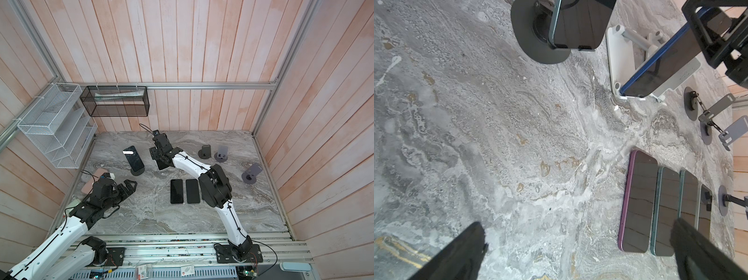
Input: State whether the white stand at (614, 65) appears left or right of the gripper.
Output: right
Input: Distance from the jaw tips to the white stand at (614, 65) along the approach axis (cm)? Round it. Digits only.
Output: 26
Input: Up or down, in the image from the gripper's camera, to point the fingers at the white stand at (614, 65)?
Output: up
